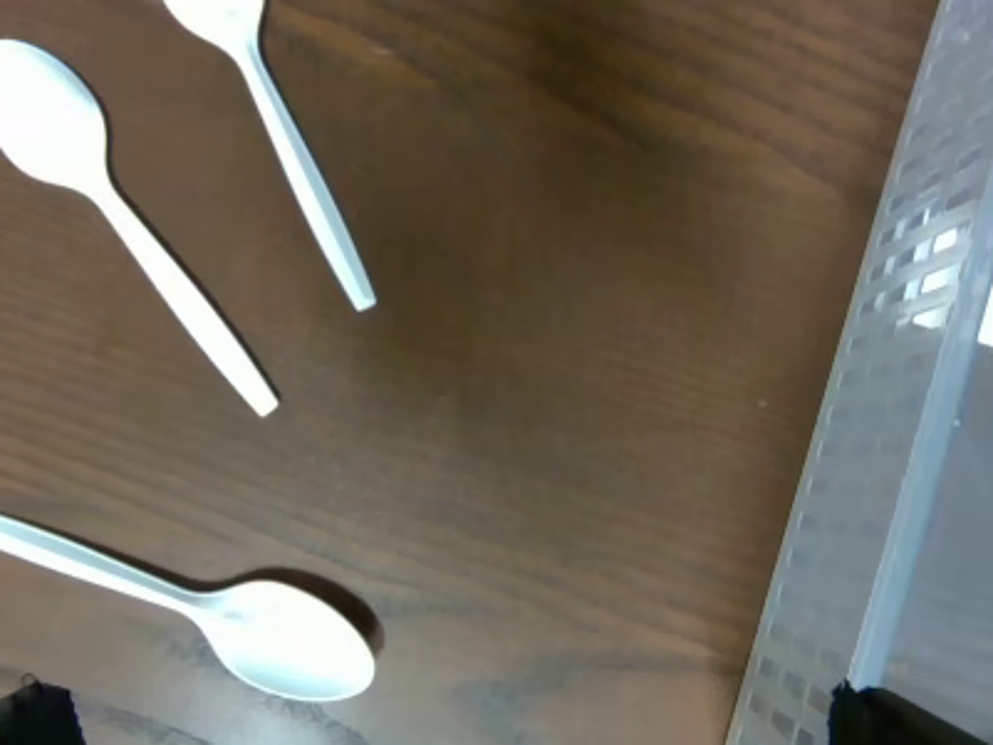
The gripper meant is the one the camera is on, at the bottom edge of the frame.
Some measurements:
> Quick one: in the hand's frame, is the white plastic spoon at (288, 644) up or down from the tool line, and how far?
For the arm to point straight at the white plastic spoon at (288, 644), its up/down shift in the end effector's frame is 11.9 cm down.
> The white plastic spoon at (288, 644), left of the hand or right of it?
Relative to the end effector, the white plastic spoon at (288, 644) falls on the left.
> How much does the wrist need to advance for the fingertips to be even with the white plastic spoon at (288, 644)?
The approach-axis offset between the TCP and the white plastic spoon at (288, 644) is 15.8 cm.
